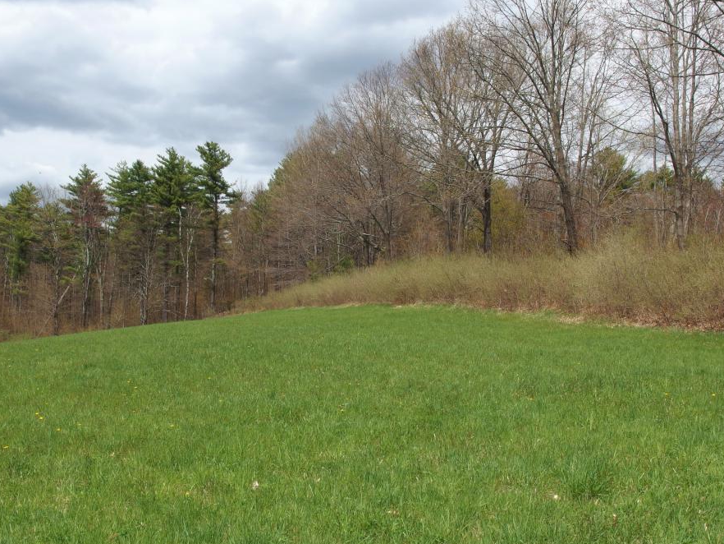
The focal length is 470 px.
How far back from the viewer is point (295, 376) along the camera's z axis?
7.31 meters

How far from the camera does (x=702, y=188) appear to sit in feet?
95.5

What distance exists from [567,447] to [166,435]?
370 centimetres

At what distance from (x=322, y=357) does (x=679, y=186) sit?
1983 cm

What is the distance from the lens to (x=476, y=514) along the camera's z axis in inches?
112

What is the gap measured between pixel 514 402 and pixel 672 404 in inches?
64.9

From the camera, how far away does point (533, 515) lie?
9.17 ft

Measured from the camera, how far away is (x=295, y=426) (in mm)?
4725

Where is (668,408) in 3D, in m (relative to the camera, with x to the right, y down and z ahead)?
(3.25, 1.44, 4.98)

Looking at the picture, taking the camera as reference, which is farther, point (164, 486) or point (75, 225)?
point (75, 225)

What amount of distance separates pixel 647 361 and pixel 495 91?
1722 cm

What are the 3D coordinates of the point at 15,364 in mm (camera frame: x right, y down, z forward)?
(-7368, 1961, 9649)

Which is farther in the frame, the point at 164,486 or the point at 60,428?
the point at 60,428

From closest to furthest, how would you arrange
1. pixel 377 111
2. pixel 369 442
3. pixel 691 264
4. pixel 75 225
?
1. pixel 369 442
2. pixel 691 264
3. pixel 377 111
4. pixel 75 225

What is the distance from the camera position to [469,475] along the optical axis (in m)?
3.40

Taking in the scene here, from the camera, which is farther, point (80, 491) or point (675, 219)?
point (675, 219)

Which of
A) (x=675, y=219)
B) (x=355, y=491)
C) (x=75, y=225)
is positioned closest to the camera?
(x=355, y=491)

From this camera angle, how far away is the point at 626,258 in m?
14.7

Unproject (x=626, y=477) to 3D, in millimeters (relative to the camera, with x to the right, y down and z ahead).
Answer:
(1857, 1446, 3275)

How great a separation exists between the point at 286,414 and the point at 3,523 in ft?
9.09

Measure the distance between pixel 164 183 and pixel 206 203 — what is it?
13.5 feet

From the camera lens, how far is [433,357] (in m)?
8.72

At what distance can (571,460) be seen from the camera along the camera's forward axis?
356cm
